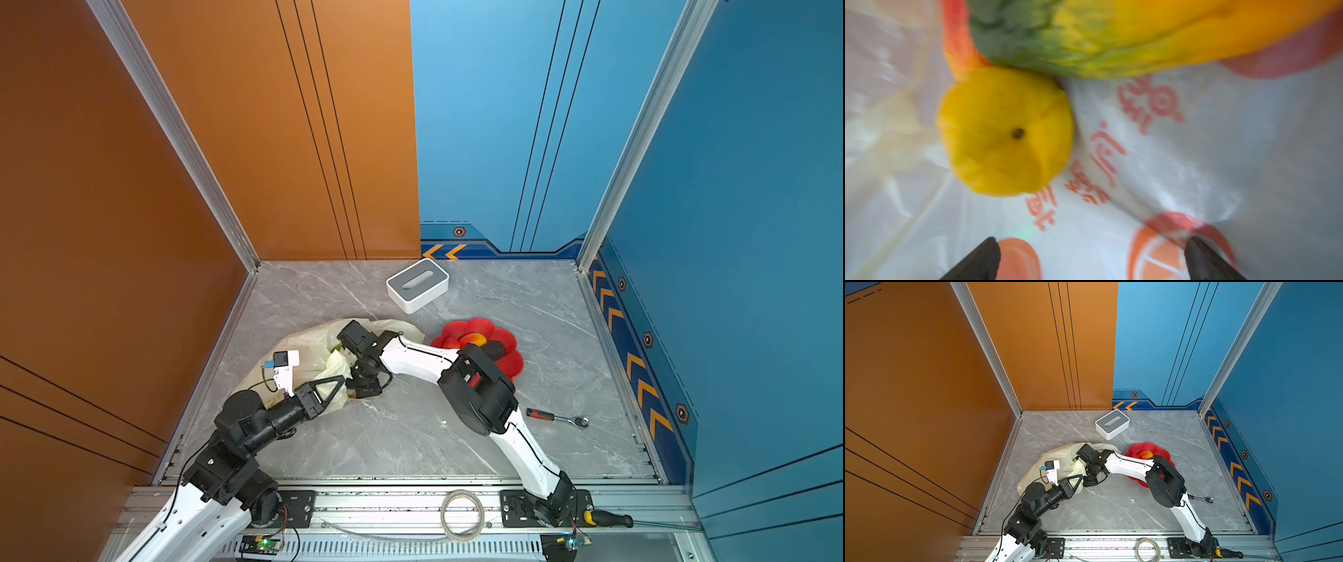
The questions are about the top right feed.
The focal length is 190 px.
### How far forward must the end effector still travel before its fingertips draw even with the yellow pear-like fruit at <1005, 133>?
about 2.7cm

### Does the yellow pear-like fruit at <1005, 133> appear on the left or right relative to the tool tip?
left

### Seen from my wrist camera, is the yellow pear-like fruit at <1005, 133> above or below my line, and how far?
up 4.8cm

